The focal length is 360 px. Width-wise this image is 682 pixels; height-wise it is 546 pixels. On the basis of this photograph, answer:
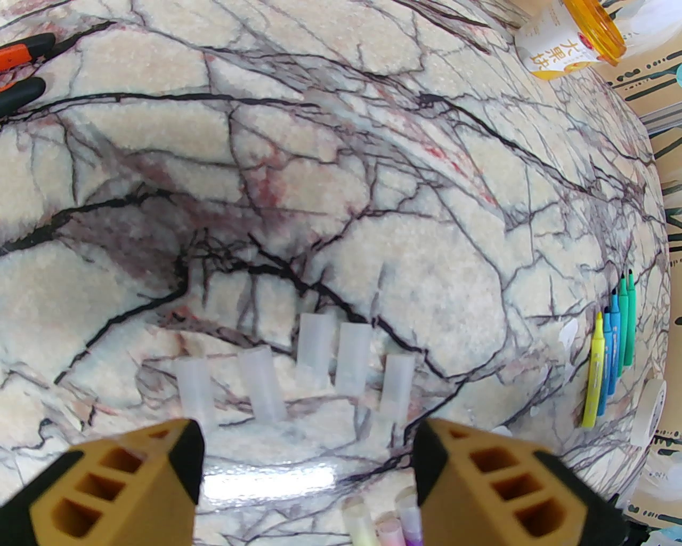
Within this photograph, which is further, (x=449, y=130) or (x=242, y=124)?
(x=449, y=130)

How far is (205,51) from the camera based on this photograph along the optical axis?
0.167 m

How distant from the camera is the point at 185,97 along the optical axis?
163 millimetres

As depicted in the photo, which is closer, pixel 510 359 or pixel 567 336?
pixel 510 359

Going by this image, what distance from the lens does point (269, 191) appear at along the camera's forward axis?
0.172 m

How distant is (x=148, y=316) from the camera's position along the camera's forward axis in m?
0.150

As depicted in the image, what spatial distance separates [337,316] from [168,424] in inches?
4.28

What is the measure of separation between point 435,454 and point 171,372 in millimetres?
123

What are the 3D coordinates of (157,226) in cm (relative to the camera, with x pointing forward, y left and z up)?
(15.5, 7.1, 1.7)

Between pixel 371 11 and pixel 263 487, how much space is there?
309 mm

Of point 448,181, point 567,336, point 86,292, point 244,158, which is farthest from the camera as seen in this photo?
point 567,336

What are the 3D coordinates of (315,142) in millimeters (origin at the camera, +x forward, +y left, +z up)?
(181, -3, 63)

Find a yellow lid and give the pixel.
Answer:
(595,30)

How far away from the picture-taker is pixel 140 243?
0.152 meters

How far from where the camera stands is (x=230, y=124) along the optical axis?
169mm

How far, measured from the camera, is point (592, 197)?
10.62 inches

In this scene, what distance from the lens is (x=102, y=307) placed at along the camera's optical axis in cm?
14.4

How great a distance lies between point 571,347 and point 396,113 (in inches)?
9.73
